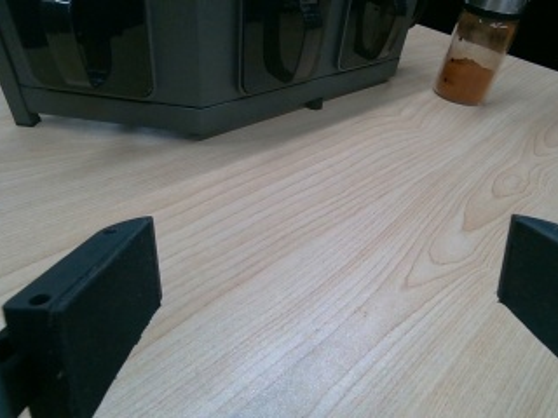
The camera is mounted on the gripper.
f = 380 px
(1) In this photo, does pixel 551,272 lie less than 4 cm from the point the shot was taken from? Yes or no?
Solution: No.
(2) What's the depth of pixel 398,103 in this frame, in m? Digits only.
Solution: 0.402
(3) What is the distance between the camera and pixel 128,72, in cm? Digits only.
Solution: 25.5
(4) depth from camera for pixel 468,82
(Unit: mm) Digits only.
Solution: 394
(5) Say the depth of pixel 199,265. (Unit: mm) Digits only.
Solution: 200
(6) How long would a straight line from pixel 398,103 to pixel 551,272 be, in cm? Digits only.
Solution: 35.5
